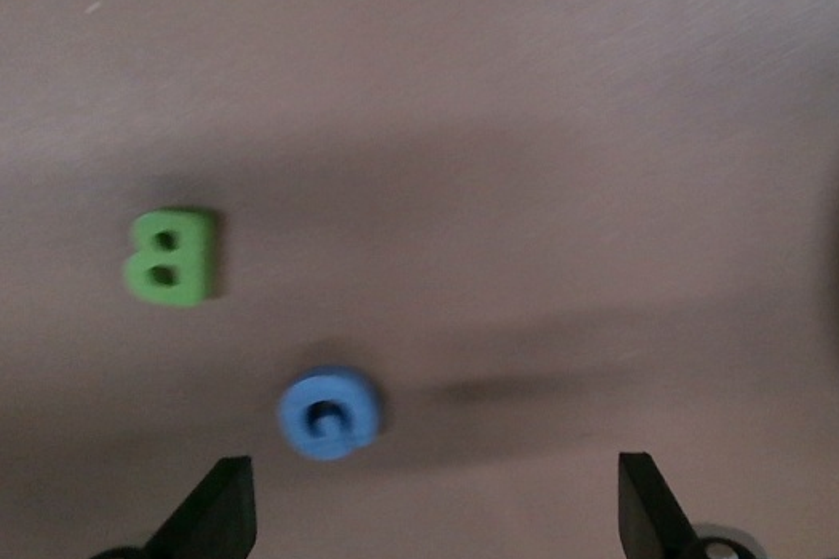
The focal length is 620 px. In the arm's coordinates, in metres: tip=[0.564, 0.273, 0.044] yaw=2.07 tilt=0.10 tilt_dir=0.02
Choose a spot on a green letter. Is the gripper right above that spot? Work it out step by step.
Green letter: pixel (170, 270)
Going straight down, the gripper lands at: (450, 385)
Offset right in the picture ≈ -0.093 m
Offset up in the picture ≈ 0.041 m
Picture right, in the arm's axes = (cos(yaw), sin(yaw)) = (cos(2.07), sin(2.07)) = (-0.479, 0.878)
Picture up, in the arm's axes = (-sin(yaw), cos(yaw)) = (-0.878, -0.479)
Move = offset right * picture right + offset up * picture up = -0.093 * (-0.479, 0.878) + 0.041 * (-0.878, -0.479) = (0.009, -0.101) m
Target = tip + move = (0.564, 0.273) + (0.009, -0.101) = (0.573, 0.172) m
Length of the move = sqrt(0.009^2 + (-0.101)^2) = 0.101 m
Lined up (within 0.02 m)? 0.101 >= 0.02, so no
